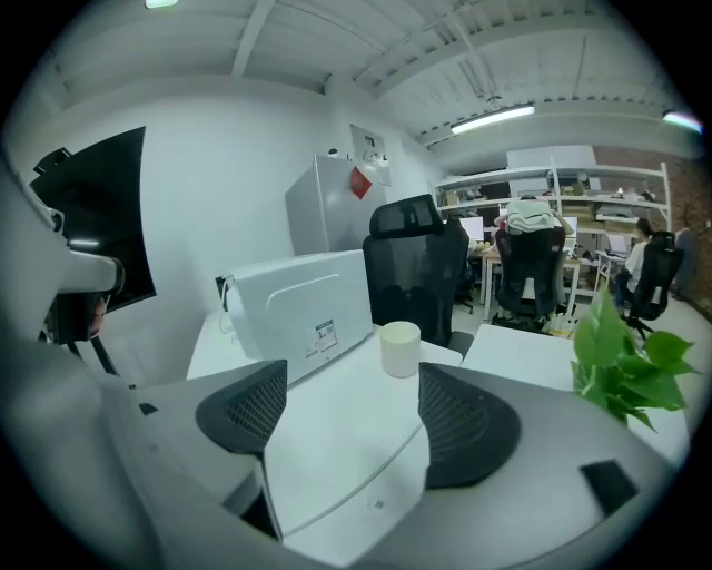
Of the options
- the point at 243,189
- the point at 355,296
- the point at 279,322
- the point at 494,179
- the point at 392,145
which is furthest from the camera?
the point at 494,179

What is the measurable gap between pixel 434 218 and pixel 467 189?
3226 mm

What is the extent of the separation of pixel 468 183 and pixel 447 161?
911mm

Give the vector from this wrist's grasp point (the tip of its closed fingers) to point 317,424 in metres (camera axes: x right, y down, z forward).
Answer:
(-0.050, 0.191, 0.131)

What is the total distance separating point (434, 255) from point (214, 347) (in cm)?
94.3

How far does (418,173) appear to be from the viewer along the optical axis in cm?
231.8

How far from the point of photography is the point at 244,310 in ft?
0.84

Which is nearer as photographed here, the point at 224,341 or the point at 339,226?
the point at 224,341

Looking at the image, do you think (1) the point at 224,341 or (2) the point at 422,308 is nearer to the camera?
(1) the point at 224,341

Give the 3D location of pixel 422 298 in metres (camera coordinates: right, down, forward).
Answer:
(0.317, 0.068, 0.707)

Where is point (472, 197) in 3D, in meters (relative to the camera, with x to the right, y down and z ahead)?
(2.478, -1.753, 2.763)

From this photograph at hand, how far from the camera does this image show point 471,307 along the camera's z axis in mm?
1816

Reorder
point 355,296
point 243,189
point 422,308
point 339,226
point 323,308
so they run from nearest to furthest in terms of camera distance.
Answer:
1. point 323,308
2. point 355,296
3. point 422,308
4. point 339,226
5. point 243,189

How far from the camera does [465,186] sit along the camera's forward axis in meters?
2.36

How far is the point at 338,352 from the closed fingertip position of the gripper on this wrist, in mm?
312

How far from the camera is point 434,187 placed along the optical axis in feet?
8.16

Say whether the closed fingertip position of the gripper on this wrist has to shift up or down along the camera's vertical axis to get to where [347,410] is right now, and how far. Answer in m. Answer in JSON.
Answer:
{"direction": "down", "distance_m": 0.176}

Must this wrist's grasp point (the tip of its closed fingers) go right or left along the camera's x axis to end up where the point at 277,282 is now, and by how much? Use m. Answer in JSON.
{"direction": "left", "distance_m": 0.125}

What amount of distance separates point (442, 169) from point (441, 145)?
563 mm

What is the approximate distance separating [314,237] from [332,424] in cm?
86.1

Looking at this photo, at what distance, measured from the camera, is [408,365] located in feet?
1.00

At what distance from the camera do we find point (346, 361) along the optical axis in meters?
0.40

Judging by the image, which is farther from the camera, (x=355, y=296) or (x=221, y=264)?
(x=221, y=264)

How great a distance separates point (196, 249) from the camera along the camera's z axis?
0.83 metres

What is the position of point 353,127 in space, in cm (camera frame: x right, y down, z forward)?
(2.5, -142.3, 120.4)

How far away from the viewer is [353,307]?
0.41 meters

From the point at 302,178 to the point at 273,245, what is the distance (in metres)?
0.52
